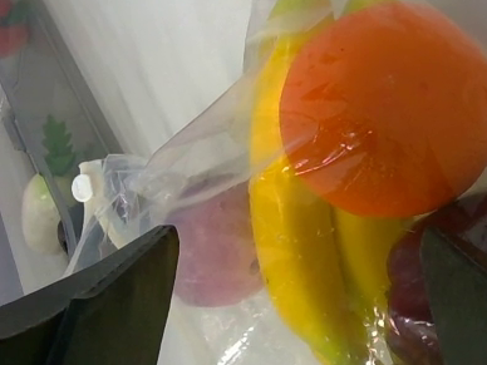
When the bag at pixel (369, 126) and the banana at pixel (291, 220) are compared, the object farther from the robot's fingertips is the bag.
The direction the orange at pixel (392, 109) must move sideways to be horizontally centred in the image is left.
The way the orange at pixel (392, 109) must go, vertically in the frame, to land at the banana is down.
